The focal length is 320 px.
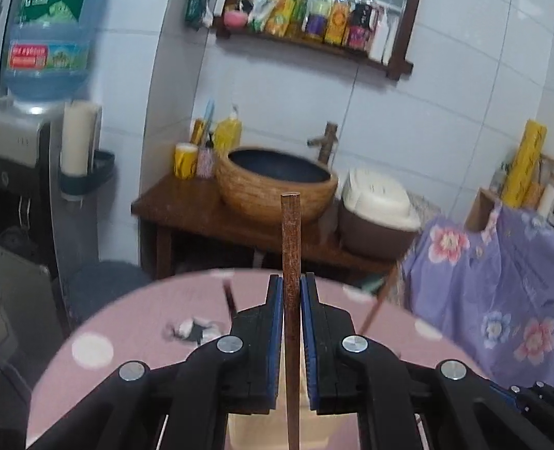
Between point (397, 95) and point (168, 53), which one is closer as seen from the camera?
point (168, 53)

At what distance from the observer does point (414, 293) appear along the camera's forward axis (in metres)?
0.851

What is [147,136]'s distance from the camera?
2.832ft

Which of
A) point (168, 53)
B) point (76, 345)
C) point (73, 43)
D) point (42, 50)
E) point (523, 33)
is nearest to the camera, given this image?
point (76, 345)

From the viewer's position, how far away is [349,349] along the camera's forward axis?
2.99 inches

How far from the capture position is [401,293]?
0.890m

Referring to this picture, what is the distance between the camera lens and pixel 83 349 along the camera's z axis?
0.406 metres

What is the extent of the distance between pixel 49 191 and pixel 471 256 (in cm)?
120.8

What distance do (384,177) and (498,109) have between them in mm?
714

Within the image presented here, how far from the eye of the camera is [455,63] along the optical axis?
1.011 metres

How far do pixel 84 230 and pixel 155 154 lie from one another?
0.346 meters

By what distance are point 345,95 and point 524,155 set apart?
76.8 cm

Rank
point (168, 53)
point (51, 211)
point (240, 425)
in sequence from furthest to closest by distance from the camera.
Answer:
point (168, 53) → point (51, 211) → point (240, 425)

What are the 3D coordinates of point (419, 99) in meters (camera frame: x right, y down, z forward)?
(0.566, -0.493, 1.098)

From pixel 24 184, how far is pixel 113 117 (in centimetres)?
33.8

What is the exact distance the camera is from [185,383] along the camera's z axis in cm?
6.4

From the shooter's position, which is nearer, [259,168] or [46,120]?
[46,120]

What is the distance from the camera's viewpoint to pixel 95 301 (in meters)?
0.821

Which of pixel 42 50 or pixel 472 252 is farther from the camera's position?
pixel 472 252

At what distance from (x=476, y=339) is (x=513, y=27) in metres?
1.294

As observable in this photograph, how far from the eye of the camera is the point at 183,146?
43.68 inches

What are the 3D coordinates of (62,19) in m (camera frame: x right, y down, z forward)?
(-0.533, -0.480, 0.514)

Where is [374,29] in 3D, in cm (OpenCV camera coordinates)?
(33.6, -68.1, 91.8)
